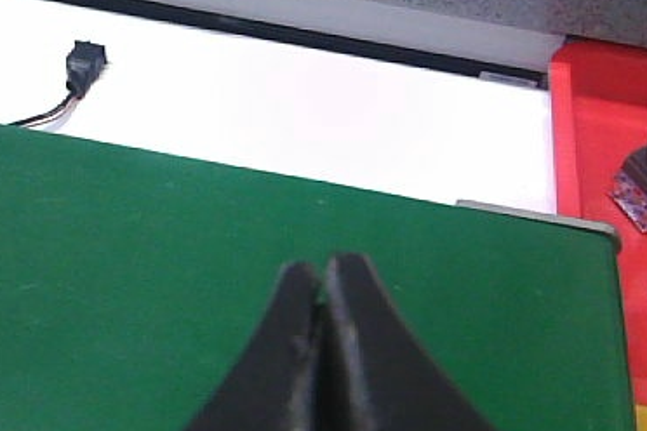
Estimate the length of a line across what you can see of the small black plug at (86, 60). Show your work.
Physical span ≈ 3.6 cm
Edge pixels: (68, 90), (96, 44)
Span in pixels = √((96 - 68)² + (90 - 44)²) = 54 px
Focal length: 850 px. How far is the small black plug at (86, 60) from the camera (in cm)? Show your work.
Distance from the camera = focal length × physical span / span in pixels = 850 × 3.6 / 54 = 56.7 cm
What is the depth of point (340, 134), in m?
0.535
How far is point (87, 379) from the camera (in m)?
0.332
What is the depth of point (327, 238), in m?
0.389
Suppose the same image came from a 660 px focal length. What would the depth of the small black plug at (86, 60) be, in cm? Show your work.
Distance from the camera = focal length × physical span / span in pixels = 660 × 3.6 / 54 = 44.0 cm
